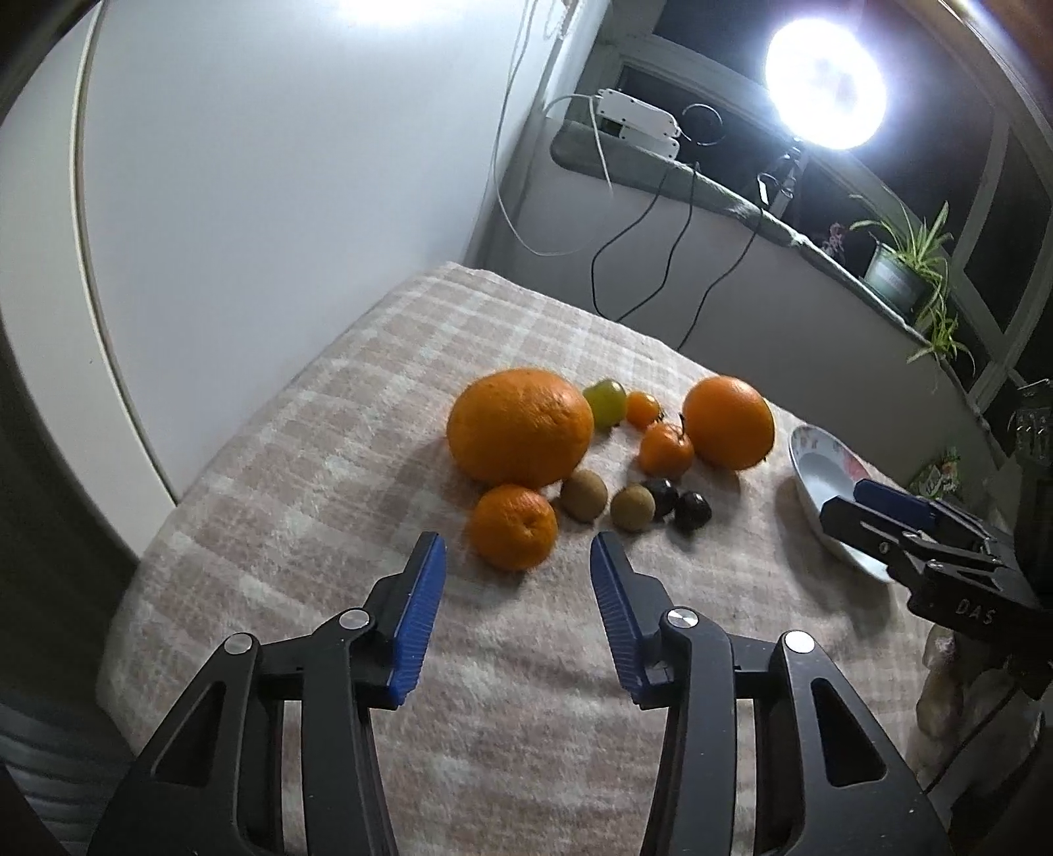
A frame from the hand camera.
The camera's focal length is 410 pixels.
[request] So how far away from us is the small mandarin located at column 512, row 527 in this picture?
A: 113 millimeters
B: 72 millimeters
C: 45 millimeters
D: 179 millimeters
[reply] D
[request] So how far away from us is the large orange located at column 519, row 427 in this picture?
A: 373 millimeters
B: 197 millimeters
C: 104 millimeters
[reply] B
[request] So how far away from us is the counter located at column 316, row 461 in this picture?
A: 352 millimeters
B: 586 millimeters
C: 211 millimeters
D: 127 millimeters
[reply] C
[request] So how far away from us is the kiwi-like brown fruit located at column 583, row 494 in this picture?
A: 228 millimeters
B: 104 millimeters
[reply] A
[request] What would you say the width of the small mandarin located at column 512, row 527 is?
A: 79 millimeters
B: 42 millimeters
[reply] B
